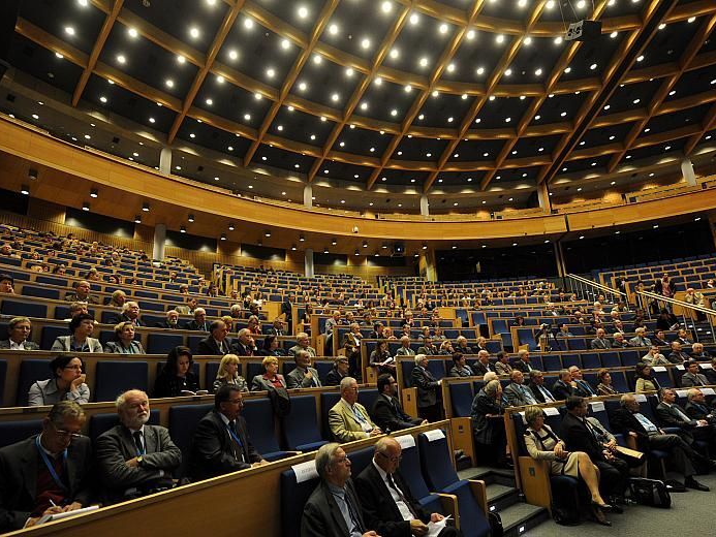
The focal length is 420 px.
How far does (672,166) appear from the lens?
15614 mm

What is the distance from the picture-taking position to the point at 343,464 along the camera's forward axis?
5.94 feet

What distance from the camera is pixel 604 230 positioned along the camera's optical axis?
14729mm

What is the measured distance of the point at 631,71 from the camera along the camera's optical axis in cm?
1258

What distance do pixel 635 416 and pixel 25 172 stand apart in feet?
39.5

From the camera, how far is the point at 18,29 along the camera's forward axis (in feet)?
30.1

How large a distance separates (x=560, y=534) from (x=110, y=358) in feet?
10.3

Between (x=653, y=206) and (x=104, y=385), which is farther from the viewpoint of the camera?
(x=653, y=206)

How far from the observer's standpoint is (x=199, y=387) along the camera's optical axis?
10.6 ft

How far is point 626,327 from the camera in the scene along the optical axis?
8.46m

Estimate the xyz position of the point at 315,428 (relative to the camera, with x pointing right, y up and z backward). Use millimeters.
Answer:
(-303, -1149, -3012)

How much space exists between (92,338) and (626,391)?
5.82 m

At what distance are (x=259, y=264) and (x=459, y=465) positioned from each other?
41.4 feet

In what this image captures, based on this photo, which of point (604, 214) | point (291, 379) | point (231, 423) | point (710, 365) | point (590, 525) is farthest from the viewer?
point (604, 214)

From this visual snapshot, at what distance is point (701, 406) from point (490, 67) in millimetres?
11083

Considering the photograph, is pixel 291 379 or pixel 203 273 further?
pixel 203 273

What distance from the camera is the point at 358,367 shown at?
5.65 meters

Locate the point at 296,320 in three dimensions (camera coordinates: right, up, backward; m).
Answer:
(-1.22, -1.03, -8.31)

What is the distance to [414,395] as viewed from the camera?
14.2 ft

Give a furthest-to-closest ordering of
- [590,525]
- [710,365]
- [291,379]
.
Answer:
[710,365] → [291,379] → [590,525]

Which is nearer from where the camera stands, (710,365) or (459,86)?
(710,365)

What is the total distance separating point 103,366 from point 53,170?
8894 millimetres

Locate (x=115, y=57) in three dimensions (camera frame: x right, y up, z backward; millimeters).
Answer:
(-5933, 5170, -10356)
